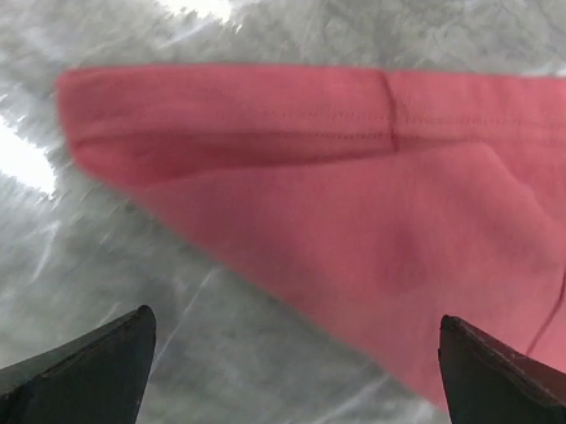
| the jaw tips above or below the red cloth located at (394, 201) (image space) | below |
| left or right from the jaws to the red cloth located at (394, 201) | right |
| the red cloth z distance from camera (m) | 0.168 |
